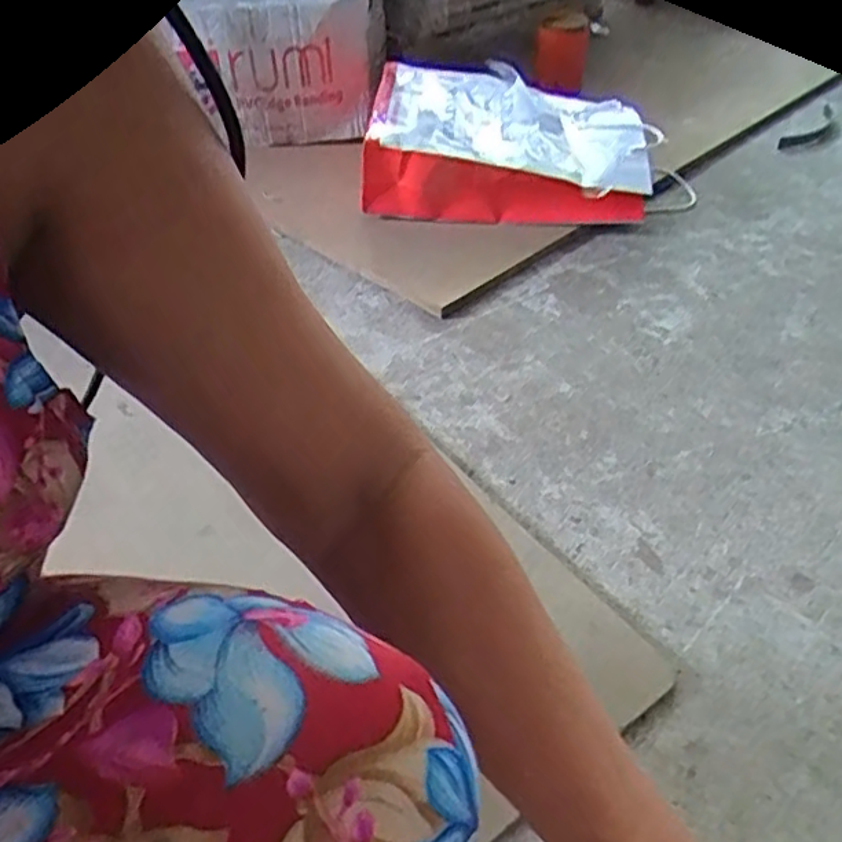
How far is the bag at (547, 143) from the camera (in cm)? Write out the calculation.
Edges: (361, 184), (696, 192)
Physical size: about 45.3 cm
Size in the image = sqrt((696 - 361)^2 + (192 - 184)^2) = 335 px
Focal length: about 770 px
Depth = focal length * physical size / size in the image = 770 * 45.3 / 335 = 104.1 cm
